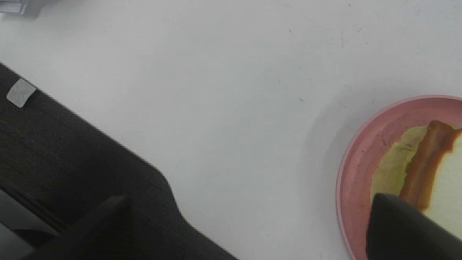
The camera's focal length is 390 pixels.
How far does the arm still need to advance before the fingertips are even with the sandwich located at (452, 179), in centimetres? Approximately 18.0 centimetres
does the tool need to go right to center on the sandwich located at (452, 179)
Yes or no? Yes
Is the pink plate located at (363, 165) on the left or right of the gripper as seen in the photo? Right
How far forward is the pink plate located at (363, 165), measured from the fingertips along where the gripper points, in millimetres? Approximately 221 millimetres
